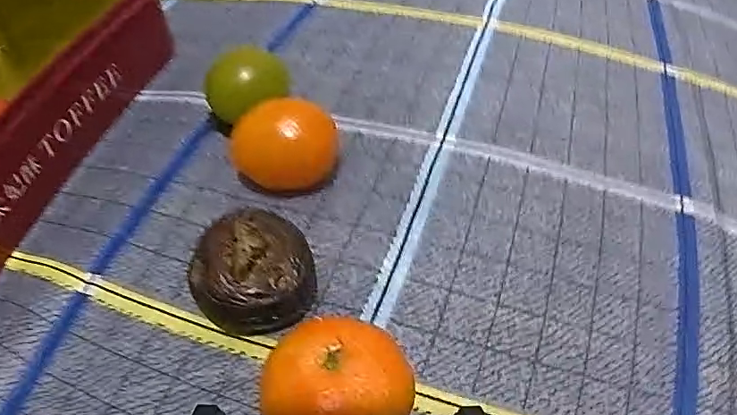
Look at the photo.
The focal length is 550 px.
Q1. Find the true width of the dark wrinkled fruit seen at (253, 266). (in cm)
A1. 3.9

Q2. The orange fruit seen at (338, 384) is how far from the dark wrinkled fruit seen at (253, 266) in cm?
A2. 5.1

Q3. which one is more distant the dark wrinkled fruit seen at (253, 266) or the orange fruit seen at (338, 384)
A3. dark wrinkled fruit

